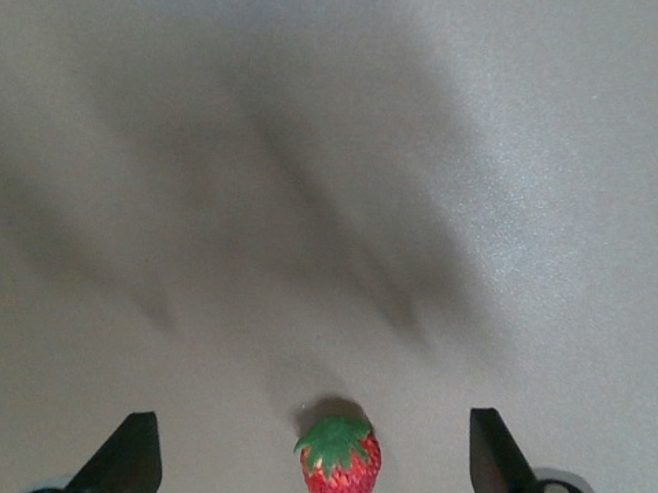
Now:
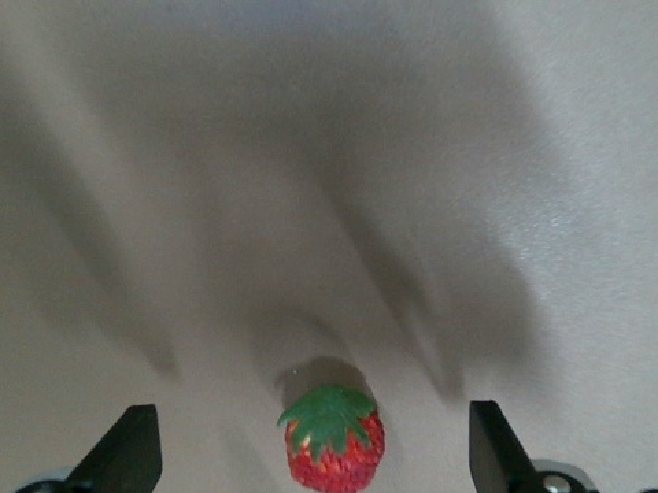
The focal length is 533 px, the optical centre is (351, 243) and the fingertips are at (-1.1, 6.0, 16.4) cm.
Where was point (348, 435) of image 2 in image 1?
[352, 454]
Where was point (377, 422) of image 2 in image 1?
[374, 441]
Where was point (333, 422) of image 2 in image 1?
[339, 445]
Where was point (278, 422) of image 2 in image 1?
[295, 449]
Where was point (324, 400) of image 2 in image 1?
[330, 428]
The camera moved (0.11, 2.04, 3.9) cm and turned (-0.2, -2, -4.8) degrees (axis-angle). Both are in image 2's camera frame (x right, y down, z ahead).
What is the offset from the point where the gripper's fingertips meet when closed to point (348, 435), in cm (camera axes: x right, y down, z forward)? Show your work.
Match in image 1: (352, 454)
Lens distortion: small, but the shift is too small to rely on once the turn is undone
Depth ≈ 14.5 cm
Right of the camera = (x − centre x) × depth / focal length = (348 − 351) × 14.5 / 533 = -0.1 cm
Down from the camera = (y − centre y) × depth / focal length = (435 − 243) × 14.5 / 533 = 5.2 cm
Offset = (right, down, depth) − fingertips = (-0.1, 5.2, 14.5) − (-1.1, 6.0, 16.4) = (1.0, -0.8, -1.9) cm
Between the fingers? yes
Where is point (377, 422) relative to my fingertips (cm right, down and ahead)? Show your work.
Match in image 1: (374, 441)
Lens distortion: small, but the shift is too small to rely on once the turn is undone
Depth ≈ 15.4 cm
Right of the camera = (x − centre x) × depth / focal length = (377 − 351) × 15.4 / 533 = 0.8 cm
Down from the camera = (y − centre y) × depth / focal length = (422 − 243) × 15.4 / 533 = 5.2 cm
Offset = (right, down, depth) − fingertips = (0.8, 5.2, 15.4) − (-1.1, 6.0, 16.4) = (1.9, -0.8, -1.0) cm
Between the fingers? yes
